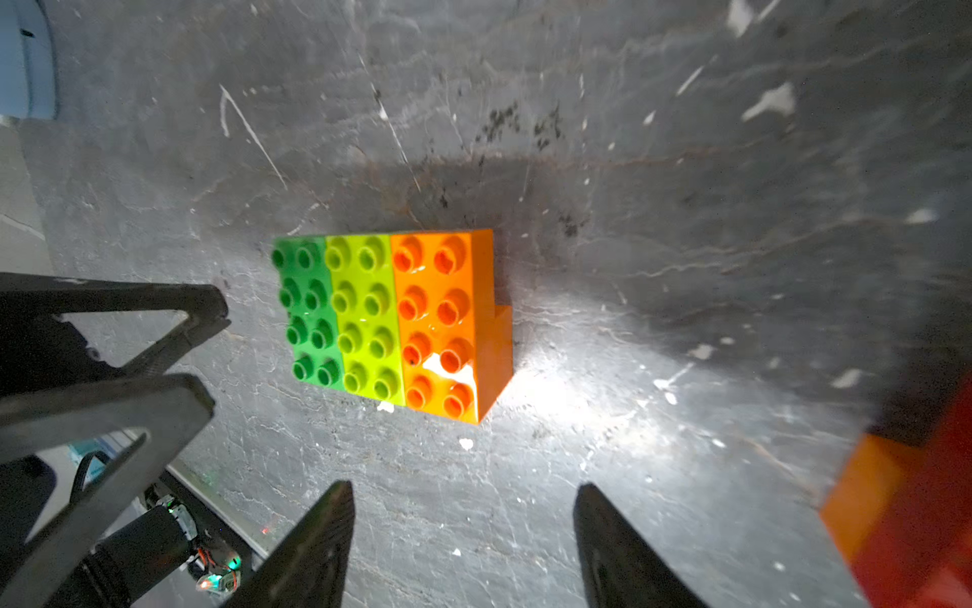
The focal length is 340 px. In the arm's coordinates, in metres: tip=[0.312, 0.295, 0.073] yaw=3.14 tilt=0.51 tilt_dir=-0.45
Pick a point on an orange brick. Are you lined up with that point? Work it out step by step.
Orange brick: pixel (453, 326)
Where the gripper would land: (537, 392)
Offset right in the image ≈ -0.018 m
Offset up in the image ≈ 0.038 m
Image right, in the arm's axes = (cos(yaw), sin(yaw)) = (cos(3.14), sin(3.14)) = (-1.000, 0.002)
Image up, in the arm's axes = (-sin(yaw), cos(yaw)) = (-0.002, -1.000)
Move = offset right × image right + offset up × image up = -0.018 × (-1.000, 0.002) + 0.038 × (-0.002, -1.000) = (0.018, -0.038) m
New position = tip + move = (0.312, 0.295) + (0.018, -0.038) = (0.330, 0.257) m
Length of the move = √(0.018² + (-0.038)²) = 0.042 m
Lined up (within 0.02 m)? 0.042 ≥ 0.02, so no
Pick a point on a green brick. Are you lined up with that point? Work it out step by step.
Green brick: pixel (359, 256)
Where the gripper would land: (537, 392)
Offset right in the image ≈ -0.057 m
Offset up in the image ≈ 0.058 m
Image right, in the arm's axes = (cos(yaw), sin(yaw)) = (cos(3.14), sin(3.14)) = (-1.000, 0.002)
Image up, in the arm's axes = (-sin(yaw), cos(yaw)) = (-0.002, -1.000)
Move = offset right × image right + offset up × image up = -0.057 × (-1.000, 0.002) + 0.058 × (-0.002, -1.000) = (0.057, -0.058) m
New position = tip + move = (0.312, 0.295) + (0.057, -0.058) = (0.369, 0.237) m
Length of the move = √(0.057² + (-0.058)²) = 0.081 m
Lined up (within 0.02 m)? 0.081 ≥ 0.02, so no
